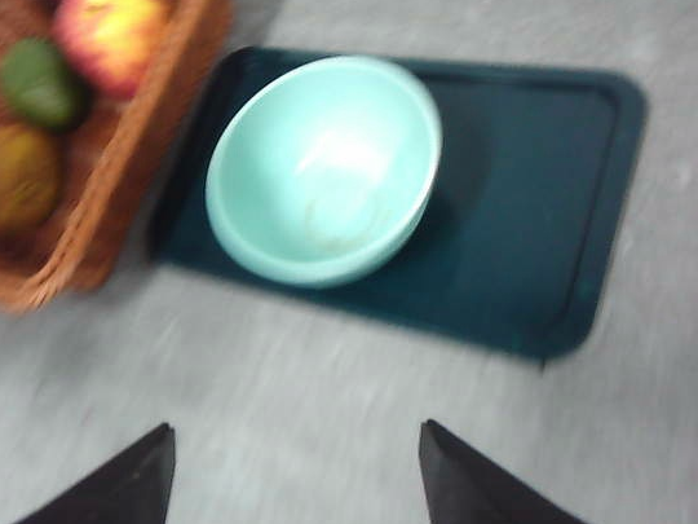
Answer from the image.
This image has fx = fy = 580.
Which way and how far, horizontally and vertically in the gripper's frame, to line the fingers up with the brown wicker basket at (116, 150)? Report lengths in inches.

It's 4.1 inches left and 1.2 inches up.

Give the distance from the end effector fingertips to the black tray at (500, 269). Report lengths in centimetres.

The gap is 21.4 centimetres.

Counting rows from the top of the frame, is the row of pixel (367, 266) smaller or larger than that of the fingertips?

The row number is smaller for pixel (367, 266).

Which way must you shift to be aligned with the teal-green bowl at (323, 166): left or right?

For the teal-green bowl at (323, 166), it's right.

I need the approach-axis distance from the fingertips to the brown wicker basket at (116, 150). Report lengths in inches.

9.6 inches in the pointing direction.

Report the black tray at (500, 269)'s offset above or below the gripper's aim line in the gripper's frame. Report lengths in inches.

Move 0.9 inches down.

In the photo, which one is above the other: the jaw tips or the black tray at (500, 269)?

In the photo, the black tray at (500, 269) is above the jaw tips.

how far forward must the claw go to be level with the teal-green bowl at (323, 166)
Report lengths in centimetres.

25.3 centimetres ahead.

